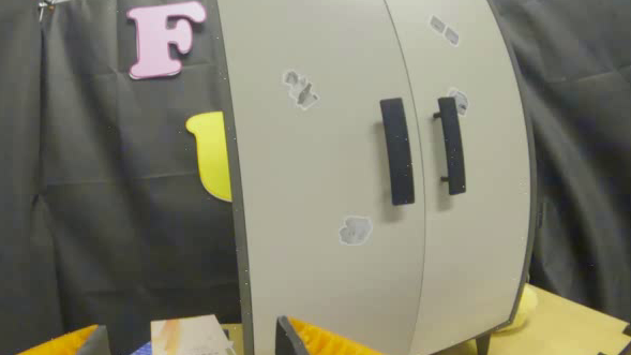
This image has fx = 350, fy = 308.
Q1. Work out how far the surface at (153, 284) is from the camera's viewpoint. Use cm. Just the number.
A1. 97.1

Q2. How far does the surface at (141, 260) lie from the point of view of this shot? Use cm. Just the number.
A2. 96.1

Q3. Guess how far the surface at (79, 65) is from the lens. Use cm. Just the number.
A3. 94.6

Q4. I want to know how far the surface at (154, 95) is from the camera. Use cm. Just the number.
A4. 104.0

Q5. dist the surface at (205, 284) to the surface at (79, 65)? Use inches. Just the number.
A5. 39.2

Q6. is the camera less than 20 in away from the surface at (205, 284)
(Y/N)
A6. N

